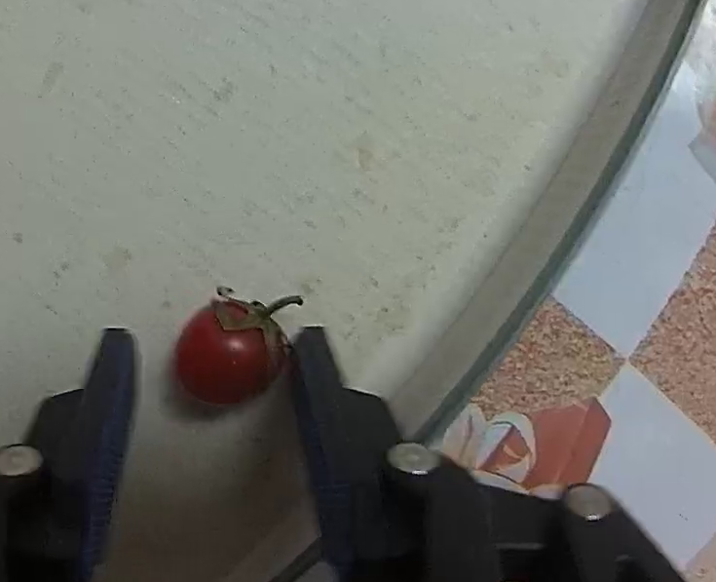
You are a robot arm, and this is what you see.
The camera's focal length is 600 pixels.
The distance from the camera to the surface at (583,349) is 5.3 in.
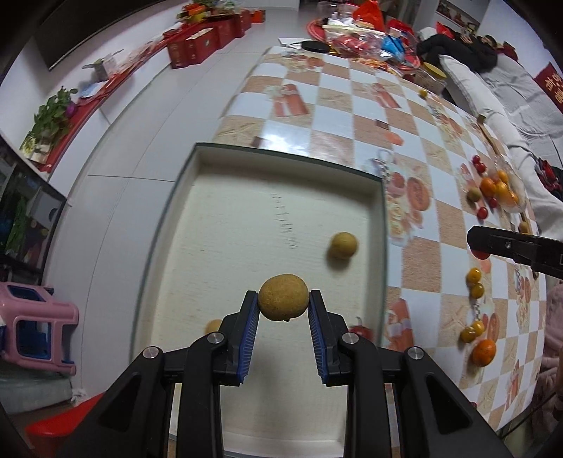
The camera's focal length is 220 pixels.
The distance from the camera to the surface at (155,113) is 40.8 in.
